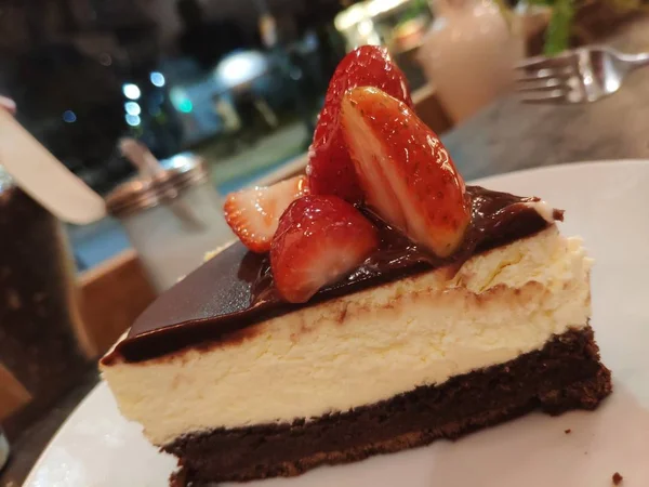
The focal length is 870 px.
Question: The white cream cheese layer at x=367, y=342 is less than 10 cm from camera, true?
Answer: No.

Question: Could you estimate how far the red strawberry at x=405, y=170 is from the camera? Report lengths in centimeters.
Answer: 17.8 cm.

Question: How far away from the viewer does the slice of cake at x=360, y=307 sit? Report lengths in centimeters.
Answer: 19.4 cm.

Question: For my depth test, please say which of point x=26, y=187 and point x=625, y=390 is the farther object.
Answer: Point x=26, y=187.

Question: If I'm looking through this camera, how far away is point x=336, y=153? Report lengths in centimeters.
Answer: 19.5 cm.

